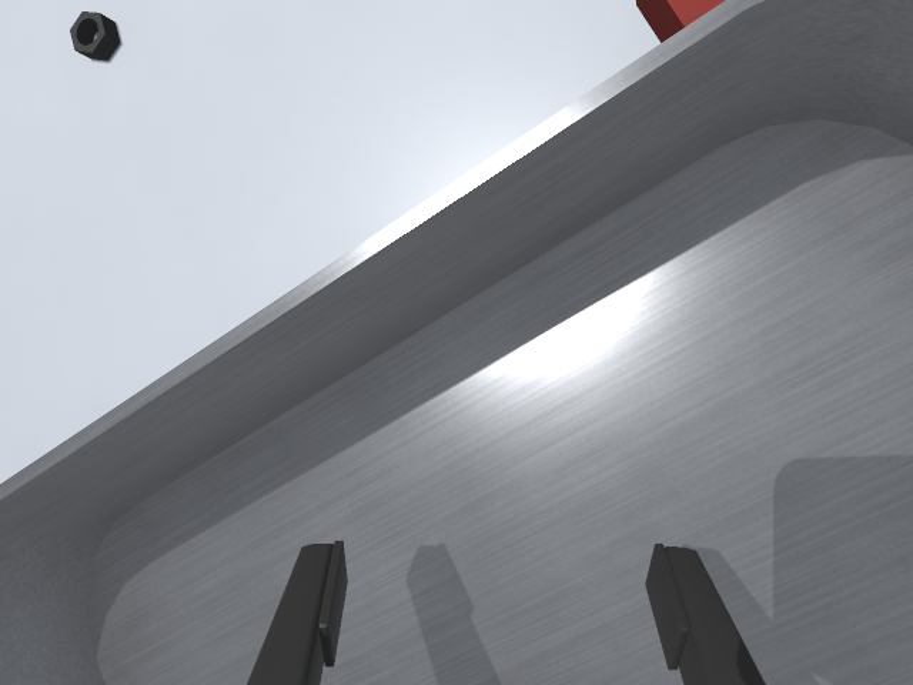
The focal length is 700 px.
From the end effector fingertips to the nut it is 21.3 cm.
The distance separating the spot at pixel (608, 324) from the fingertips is 6.5 cm.
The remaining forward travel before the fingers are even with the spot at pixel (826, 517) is 1.1 cm.
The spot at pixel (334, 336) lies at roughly 15.5 cm from the camera.
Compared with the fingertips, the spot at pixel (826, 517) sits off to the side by 7.6 cm right.
